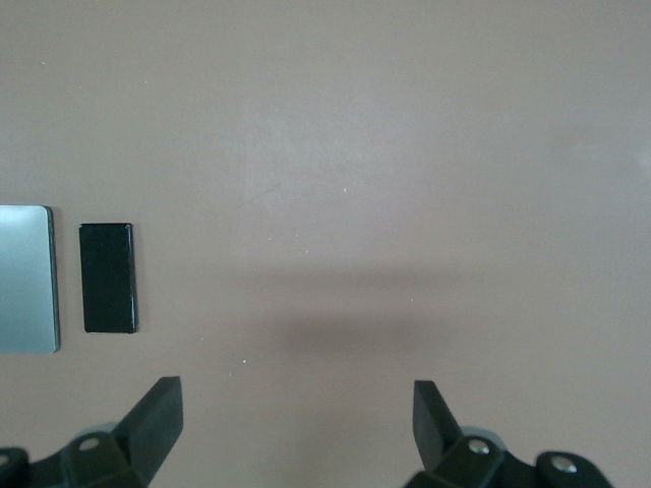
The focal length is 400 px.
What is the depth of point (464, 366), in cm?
56.7
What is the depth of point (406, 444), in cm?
58.1
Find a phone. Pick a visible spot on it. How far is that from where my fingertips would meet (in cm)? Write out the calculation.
Where the fingertips would meet: pixel (302, 388), depth ≈ 16.4 cm
Phone: pixel (105, 243), depth ≈ 54.4 cm
Ahead = object depth − fingertip depth = 54.4 − 16.4 = 38.0 cm
Right of the fingertips ≈ -29.9 cm
Down from the fingertips ≈ -6.3 cm
Straight-line distance = √(ahead² + right² + down²) = √(38.0² + (-29.9)² + (-6.3)²) = 48.8 cm
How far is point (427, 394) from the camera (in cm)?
13.3
